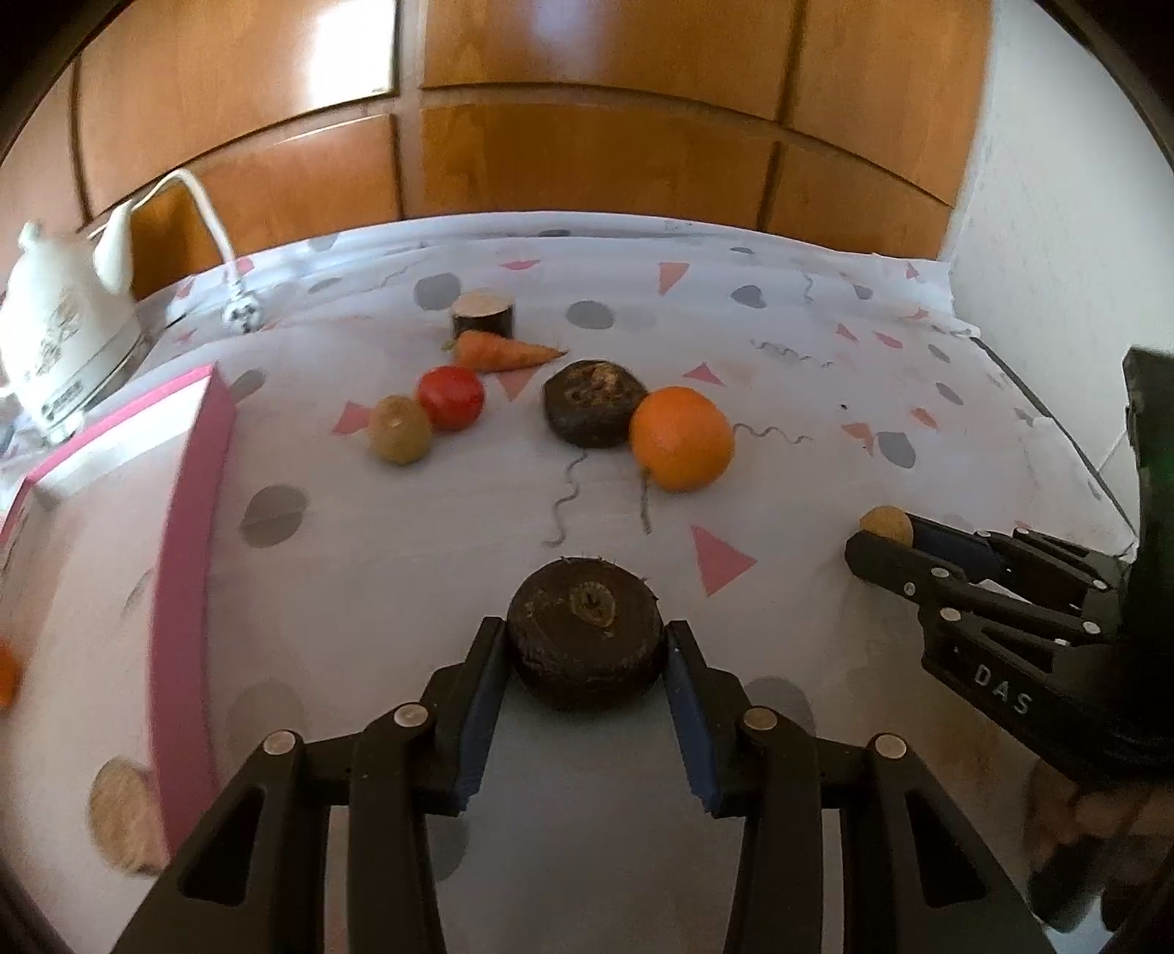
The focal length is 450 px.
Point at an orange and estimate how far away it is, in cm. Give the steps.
Location: (679, 435)
Edge pixels: (642, 401), (718, 476)
Span in the image = sqrt((718 - 642)**2 + (476 - 401)**2) = 107 px
Physical span ~ 3.9 cm
Depth = focal length * physical span / span in the image = 450 * 3.9 / 107 = 16.4 cm
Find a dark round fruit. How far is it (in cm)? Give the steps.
Location: (585, 627)
Edge pixels: (567, 558), (604, 708)
Span in the image = sqrt((604 - 567)**2 + (708 - 558)**2) = 154 px
Physical span ~ 4.0 cm
Depth = focal length * physical span / span in the image = 450 * 4.0 / 154 = 11.7 cm
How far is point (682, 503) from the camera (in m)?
0.171
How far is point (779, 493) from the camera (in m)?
0.181
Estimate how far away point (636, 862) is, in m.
0.087
